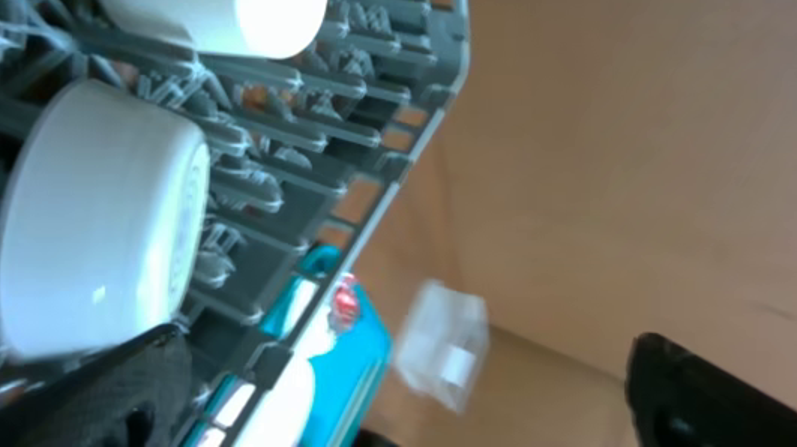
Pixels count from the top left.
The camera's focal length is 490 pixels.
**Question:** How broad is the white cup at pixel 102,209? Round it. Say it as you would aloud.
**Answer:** eight centimetres

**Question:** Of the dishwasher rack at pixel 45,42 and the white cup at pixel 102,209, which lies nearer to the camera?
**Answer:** the white cup

